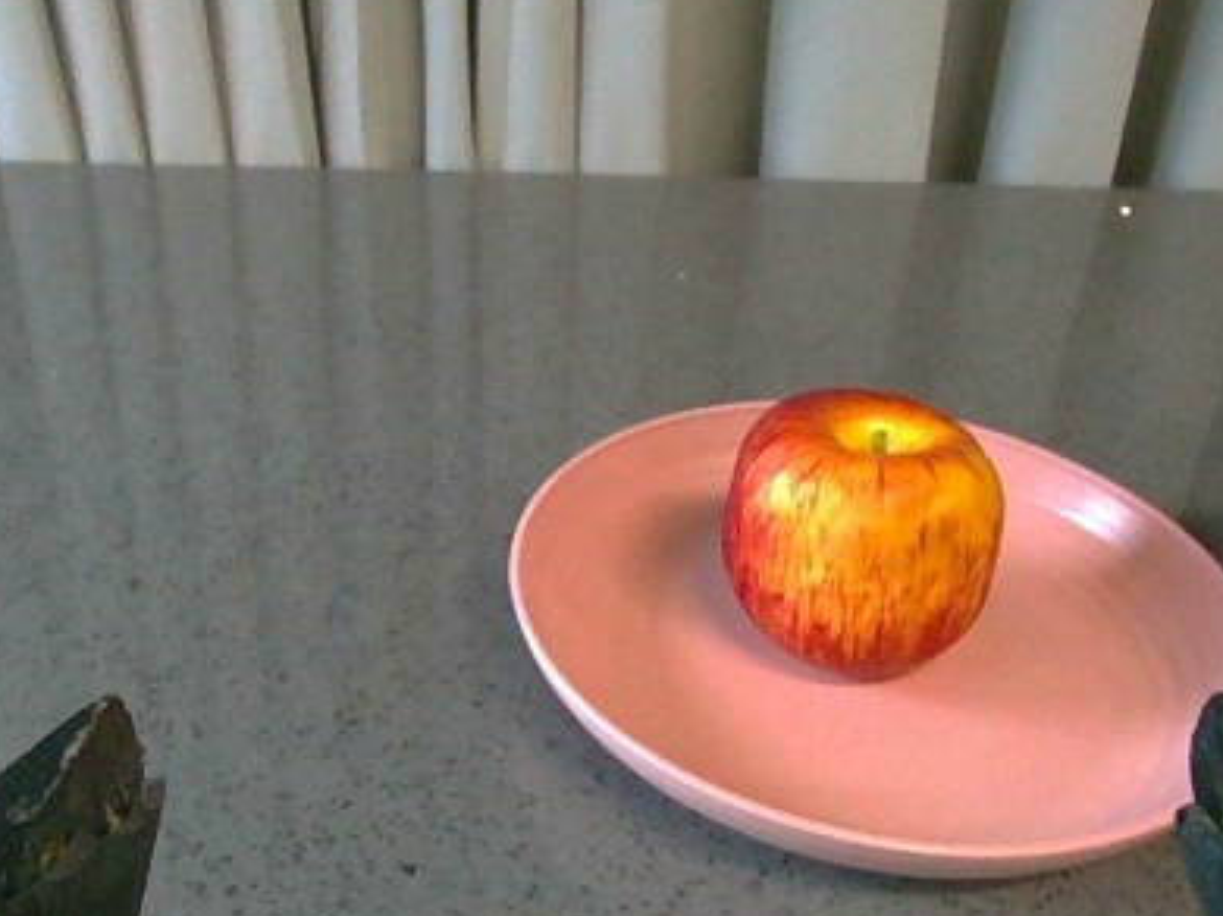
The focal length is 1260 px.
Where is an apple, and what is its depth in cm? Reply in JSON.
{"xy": [863, 519], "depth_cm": 29.9}
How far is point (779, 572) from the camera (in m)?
0.314
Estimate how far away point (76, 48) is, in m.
0.696
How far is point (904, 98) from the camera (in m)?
0.710
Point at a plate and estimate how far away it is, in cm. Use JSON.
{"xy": [1030, 754], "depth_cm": 30.9}
